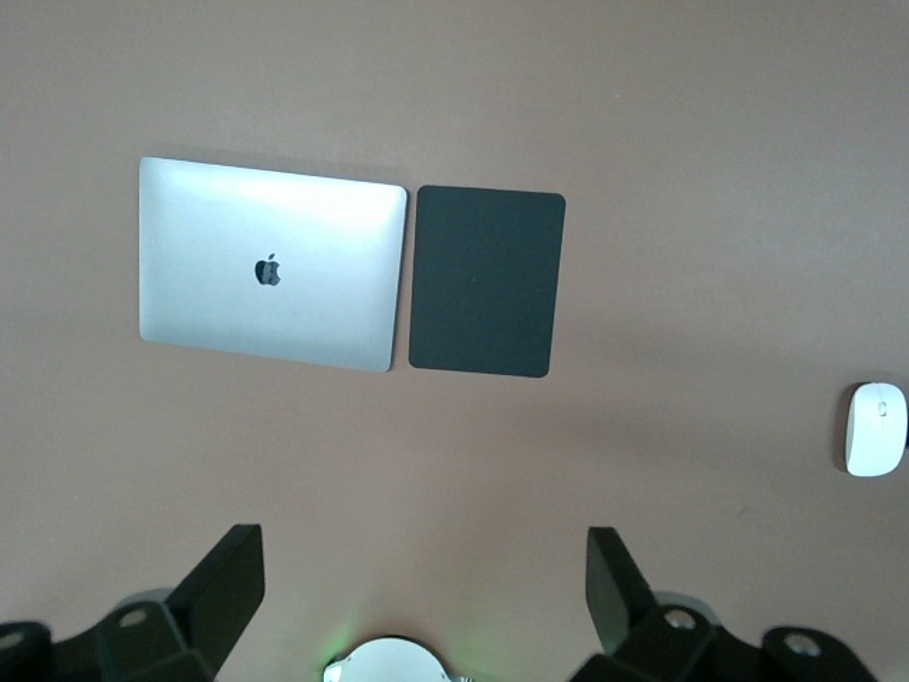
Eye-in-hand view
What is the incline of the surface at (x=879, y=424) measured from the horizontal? 5 deg
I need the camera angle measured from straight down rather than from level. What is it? 11 deg
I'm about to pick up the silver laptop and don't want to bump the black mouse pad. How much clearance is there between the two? 12 millimeters
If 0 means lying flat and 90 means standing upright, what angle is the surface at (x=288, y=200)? 2 deg
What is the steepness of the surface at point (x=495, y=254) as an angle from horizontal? 0 deg
